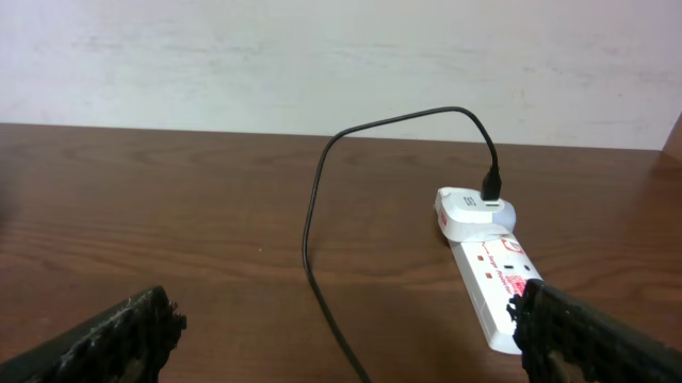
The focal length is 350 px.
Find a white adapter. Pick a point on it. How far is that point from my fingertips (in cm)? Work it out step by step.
Where the fingertips would meet: at (337, 316), depth ≈ 9.5 cm
White adapter: at (476, 221), depth ≈ 32.6 cm
Forward = object depth - fingertip depth = 32.6 - 9.5 = 23.1 cm
Right of the fingertips ≈ 13.1 cm
Down from the fingertips ≈ -0.5 cm
Distance = √(forward² + right² + down²) = √(23.1² + 13.1² + (-0.5)²) = 26.6 cm
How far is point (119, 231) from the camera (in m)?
0.381
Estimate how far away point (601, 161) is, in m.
0.544
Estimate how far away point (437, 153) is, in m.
0.554
